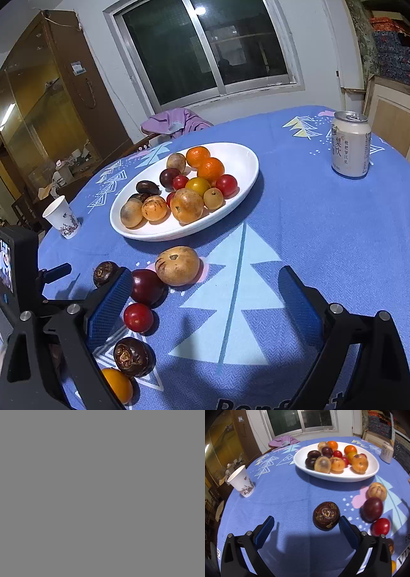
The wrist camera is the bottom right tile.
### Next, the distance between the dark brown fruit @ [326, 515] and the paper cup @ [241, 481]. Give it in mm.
222 mm.

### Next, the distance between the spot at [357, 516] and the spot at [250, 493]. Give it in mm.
276 mm.

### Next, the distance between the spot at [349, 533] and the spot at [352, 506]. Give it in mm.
63 mm.

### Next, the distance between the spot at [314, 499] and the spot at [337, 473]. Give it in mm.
83 mm.

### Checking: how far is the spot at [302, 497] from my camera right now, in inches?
6.2 in.

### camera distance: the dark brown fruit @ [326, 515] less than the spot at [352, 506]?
Yes.

